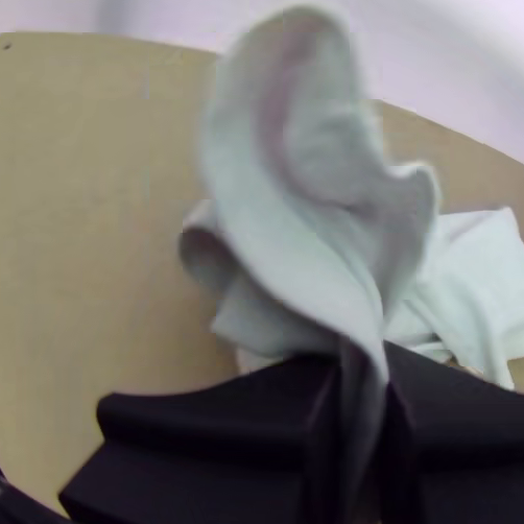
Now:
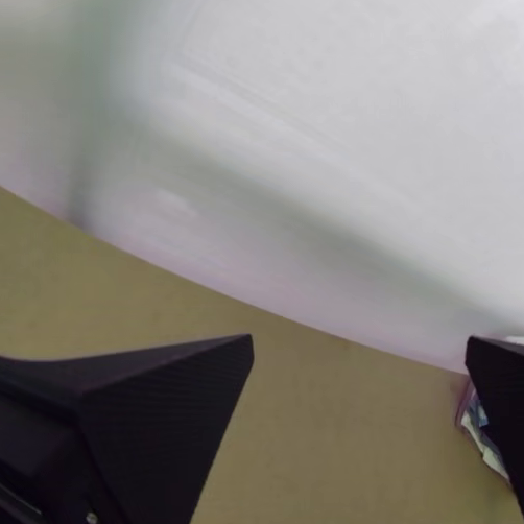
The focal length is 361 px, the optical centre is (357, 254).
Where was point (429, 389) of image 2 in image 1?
[518, 182]
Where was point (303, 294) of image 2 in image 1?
[383, 83]
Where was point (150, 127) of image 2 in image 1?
out of view
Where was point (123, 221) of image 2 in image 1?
[172, 26]
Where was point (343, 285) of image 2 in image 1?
[428, 67]
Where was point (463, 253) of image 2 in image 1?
out of view
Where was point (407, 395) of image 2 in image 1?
[503, 185]
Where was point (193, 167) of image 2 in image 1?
out of view
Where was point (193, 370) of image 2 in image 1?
on the gripper
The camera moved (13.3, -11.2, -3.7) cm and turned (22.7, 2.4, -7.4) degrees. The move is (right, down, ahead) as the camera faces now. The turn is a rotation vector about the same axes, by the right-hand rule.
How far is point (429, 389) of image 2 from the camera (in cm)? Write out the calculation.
Same point in image 1: (518, 182)
Lens distortion: too large to triangulate
Depth ≈ 66.3 cm
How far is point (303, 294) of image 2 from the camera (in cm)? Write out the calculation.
Same point in image 1: (383, 83)
Lens distortion: too large to triangulate
Depth ≈ 62.4 cm
